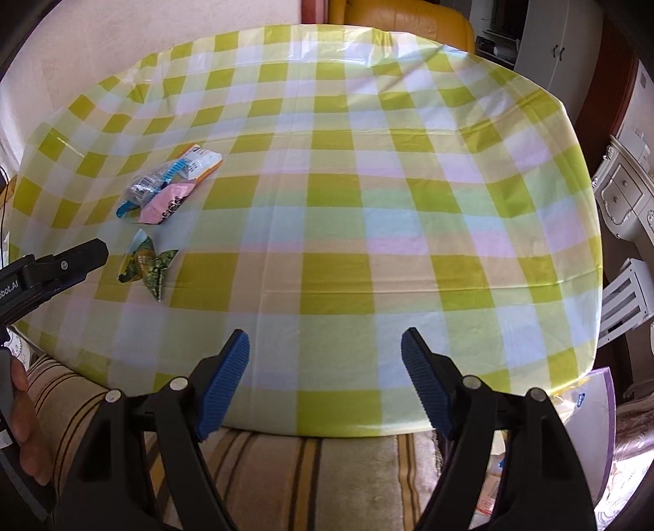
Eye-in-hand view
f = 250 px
**how far away is the spot at pixel (296, 434) from the camera in this shot
(A) 14.0 cm
(B) 27.6 cm
(C) 19.6 cm**
A

**need distance the spot at pixel (437, 250) to the spot at pixel (339, 320)
(A) 5.4 cm
(B) 23.8 cm
(C) 11.4 cm**
C

**What distance separates the spot at pixel (327, 197) from the spot at pixel (176, 340)?
(A) 19.5 cm
(B) 40.6 cm**
A

**How far back from the lens is the spot at pixel (341, 337)?
(A) 17.5 cm
(B) 32.2 cm
(C) 59.0 cm**
A

**Say the depth of the spot at pixel (339, 320).
(A) 38.1 cm
(B) 18.2 cm
(C) 8.7 cm
(D) 79.9 cm**
B

**How far away from the viewer does the spot at pixel (437, 250) sit?
(A) 12.1 cm
(B) 21.8 cm**
B

**Is it the spot at pixel (327, 197) or the spot at pixel (381, 353) that's closer to the camera?
(A) the spot at pixel (381, 353)
(B) the spot at pixel (327, 197)**
A

